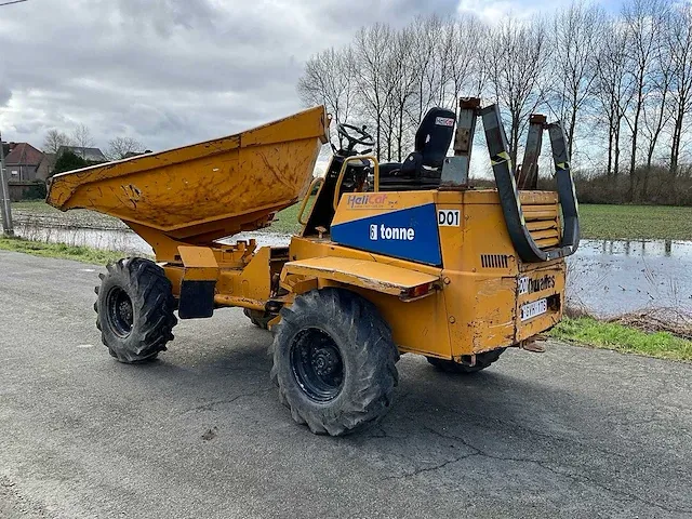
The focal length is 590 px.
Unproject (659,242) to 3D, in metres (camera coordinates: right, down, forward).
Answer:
(10.37, -0.56, 19.56)

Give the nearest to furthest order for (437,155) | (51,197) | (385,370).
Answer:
1. (385,370)
2. (437,155)
3. (51,197)

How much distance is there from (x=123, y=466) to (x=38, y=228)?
18.2m

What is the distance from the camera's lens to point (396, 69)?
3638cm

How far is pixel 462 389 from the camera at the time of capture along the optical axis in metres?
4.92

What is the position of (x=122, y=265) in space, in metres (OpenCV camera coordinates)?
(-2.06, 0.05, 5.45)

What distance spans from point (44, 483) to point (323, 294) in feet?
6.43

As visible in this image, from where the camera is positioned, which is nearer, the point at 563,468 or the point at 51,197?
the point at 563,468

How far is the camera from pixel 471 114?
3.69 metres

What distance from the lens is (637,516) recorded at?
3.03 metres

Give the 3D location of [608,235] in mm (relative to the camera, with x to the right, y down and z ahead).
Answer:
(9475, -879, 21344)

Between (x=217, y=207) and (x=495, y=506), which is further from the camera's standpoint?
(x=217, y=207)

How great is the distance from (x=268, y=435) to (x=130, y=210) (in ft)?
8.84

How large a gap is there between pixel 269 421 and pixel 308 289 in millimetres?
978

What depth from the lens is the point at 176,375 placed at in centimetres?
520

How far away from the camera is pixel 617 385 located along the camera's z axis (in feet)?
16.5

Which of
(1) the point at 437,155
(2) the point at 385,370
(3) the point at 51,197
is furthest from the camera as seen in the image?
(3) the point at 51,197

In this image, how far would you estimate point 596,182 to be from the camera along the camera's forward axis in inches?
1642

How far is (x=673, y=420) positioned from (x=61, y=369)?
5035 mm

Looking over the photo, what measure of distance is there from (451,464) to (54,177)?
4501 millimetres

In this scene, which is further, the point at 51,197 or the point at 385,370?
the point at 51,197

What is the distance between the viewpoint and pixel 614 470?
11.5 feet

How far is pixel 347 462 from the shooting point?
3.59 metres
